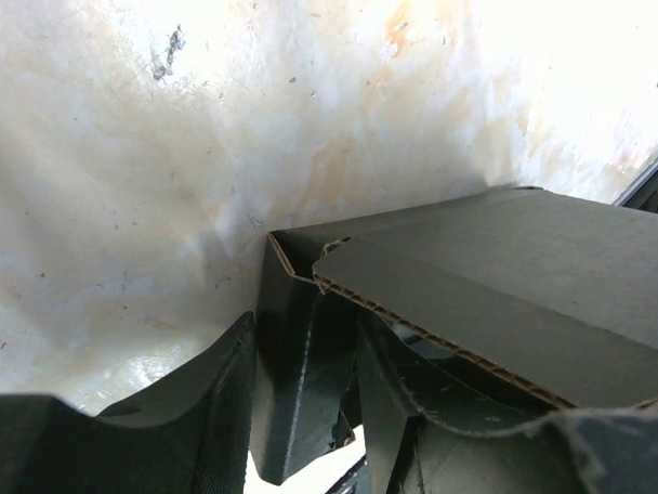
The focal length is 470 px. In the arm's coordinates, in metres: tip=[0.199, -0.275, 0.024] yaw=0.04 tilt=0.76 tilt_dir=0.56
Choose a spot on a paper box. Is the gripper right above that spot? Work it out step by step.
Paper box: pixel (536, 281)
Spot straight below the gripper: (309, 320)
Gap right in the picture ≈ 0.037 m
Gap up in the picture ≈ 0.025 m
Picture right, in the arm's axes = (cos(yaw), sin(yaw)) = (cos(0.04), sin(0.04)) = (0.999, 0.040)
Picture up, in the arm's axes = (-sin(yaw), cos(yaw)) = (-0.040, 0.999)
Move = gap right × picture right + gap up × picture up = 0.037 × (0.999, 0.040) + 0.025 × (-0.040, 0.999) = (0.036, 0.026) m
New position = tip + move = (0.199, -0.275) + (0.036, 0.026) = (0.235, -0.249) m
Distance to move = √(0.036² + 0.026²) = 0.044 m
Lined up (within 0.02 m)? 0.044 ≥ 0.02, so no
